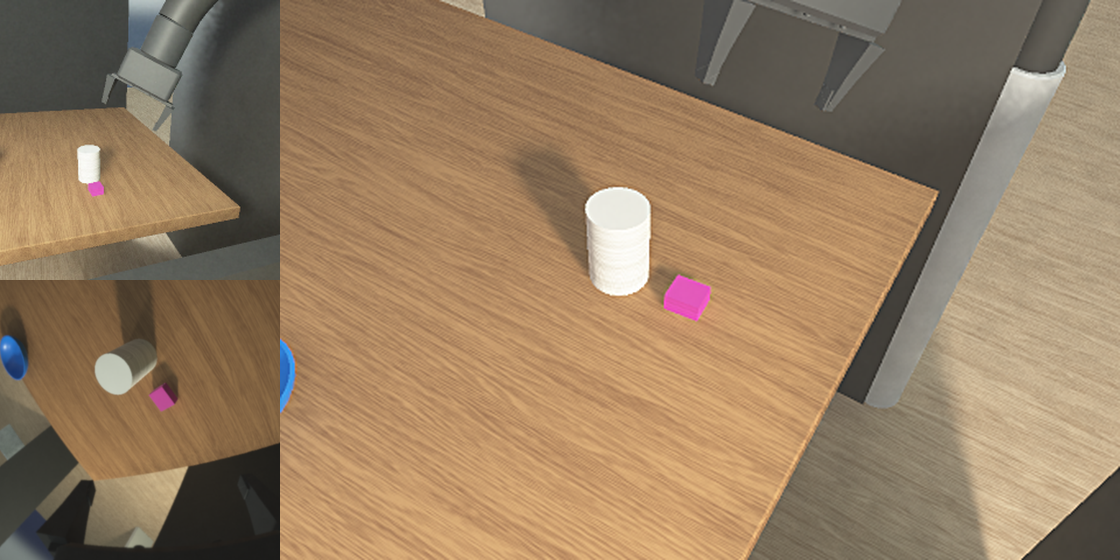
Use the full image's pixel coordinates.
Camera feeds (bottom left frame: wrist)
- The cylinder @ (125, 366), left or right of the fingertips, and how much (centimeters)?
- Left by 3.9 centimeters.
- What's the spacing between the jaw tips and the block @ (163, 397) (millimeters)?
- 164 millimeters.
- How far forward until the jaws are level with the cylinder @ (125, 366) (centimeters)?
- 11.5 centimeters.
